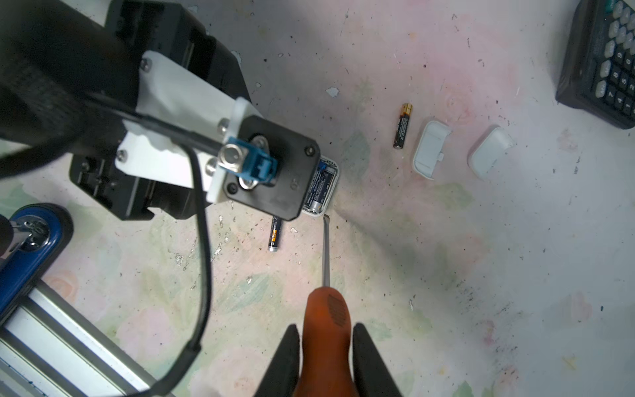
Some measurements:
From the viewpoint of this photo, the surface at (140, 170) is ten centimetres away.
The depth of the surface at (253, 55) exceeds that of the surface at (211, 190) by thirteen centimetres.
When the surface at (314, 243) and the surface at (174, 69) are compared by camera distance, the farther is the surface at (314, 243).
